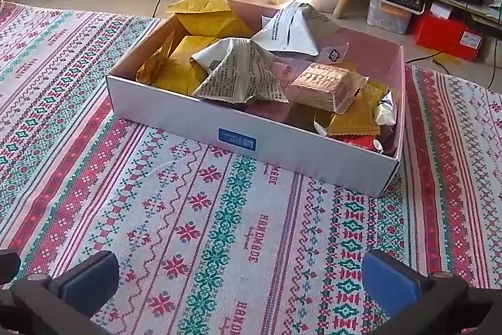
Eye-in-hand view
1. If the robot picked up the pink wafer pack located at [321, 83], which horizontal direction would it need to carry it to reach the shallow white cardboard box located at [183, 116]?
Left
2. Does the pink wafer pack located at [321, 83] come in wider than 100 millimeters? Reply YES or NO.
NO
